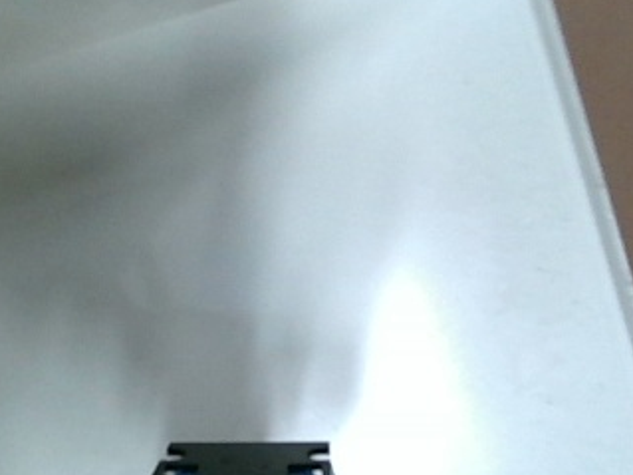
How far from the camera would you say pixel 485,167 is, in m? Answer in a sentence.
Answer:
Seen from the camera, pixel 485,167 lies at a depth of 0.234 meters.
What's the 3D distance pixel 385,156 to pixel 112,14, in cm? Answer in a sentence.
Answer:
distance from pixel 385,156 to pixel 112,14 is roughly 8.7 centimeters
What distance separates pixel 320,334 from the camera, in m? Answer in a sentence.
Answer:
The depth of pixel 320,334 is 0.229 meters.
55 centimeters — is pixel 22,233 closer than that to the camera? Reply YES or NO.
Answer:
YES
